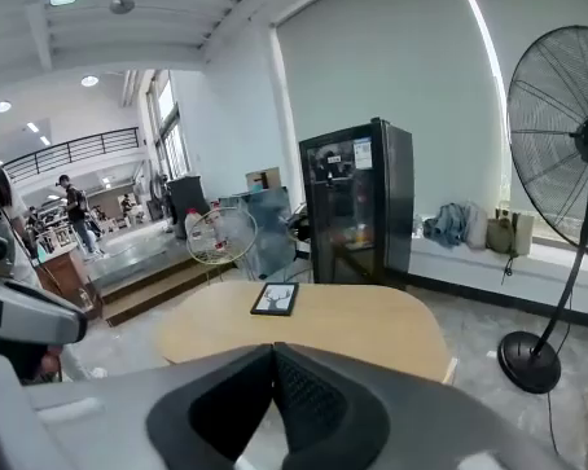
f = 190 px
<question>What's the range from the camera to point (352, 319)?</question>
<answer>2.0 ft.</answer>
<question>Of point (420, 130) and point (211, 113), which lies nearer to the camera?</question>
<answer>Point (420, 130).</answer>
<question>Estimate the distance between the camera and point (298, 250).</question>
<answer>6.8 ft.</answer>
